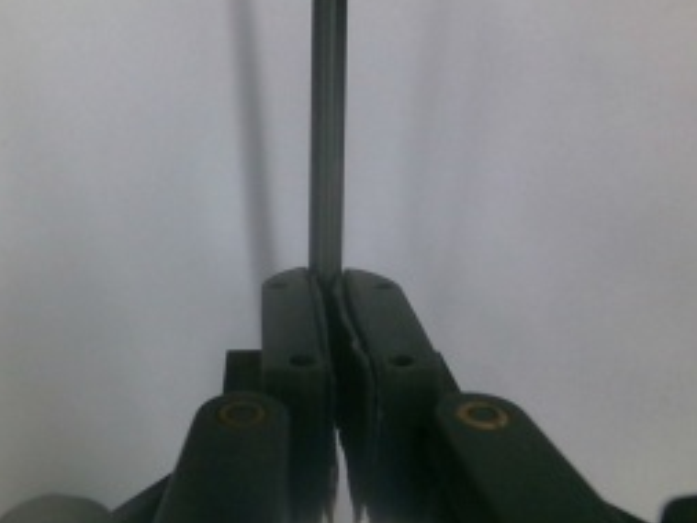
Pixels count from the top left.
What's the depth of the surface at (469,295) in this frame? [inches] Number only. 5.9
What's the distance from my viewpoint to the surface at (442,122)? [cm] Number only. 15.8
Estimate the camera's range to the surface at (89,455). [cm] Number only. 13.0
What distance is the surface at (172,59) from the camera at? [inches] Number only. 6.0
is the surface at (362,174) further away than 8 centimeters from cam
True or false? True
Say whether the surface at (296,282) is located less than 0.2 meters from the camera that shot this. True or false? True
